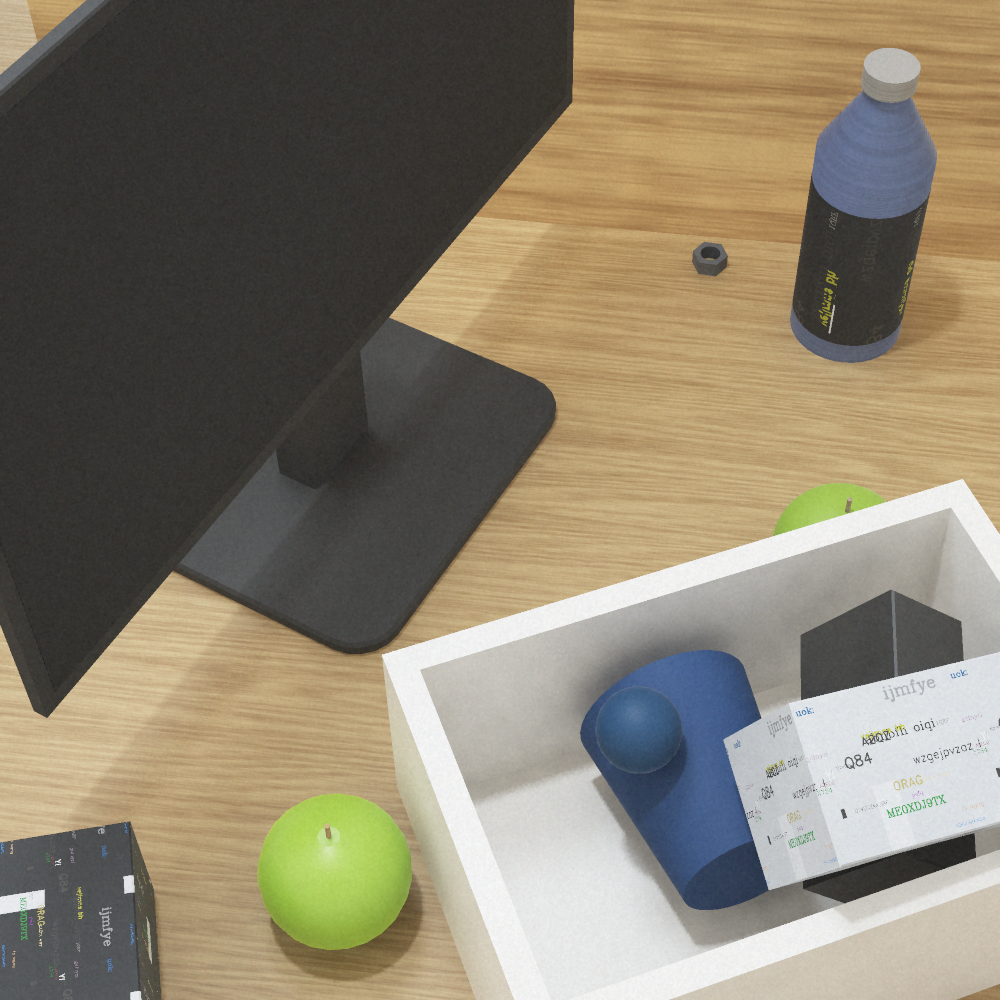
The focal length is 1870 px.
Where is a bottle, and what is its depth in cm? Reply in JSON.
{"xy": [864, 216], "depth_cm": 104.3}
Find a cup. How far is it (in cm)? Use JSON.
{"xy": [694, 781], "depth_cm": 86.3}
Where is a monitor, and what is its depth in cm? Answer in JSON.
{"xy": [251, 308], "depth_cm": 89.6}
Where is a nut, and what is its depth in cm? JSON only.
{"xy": [712, 253], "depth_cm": 119.0}
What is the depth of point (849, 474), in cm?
108.1
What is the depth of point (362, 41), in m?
0.89
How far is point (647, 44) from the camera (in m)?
1.22
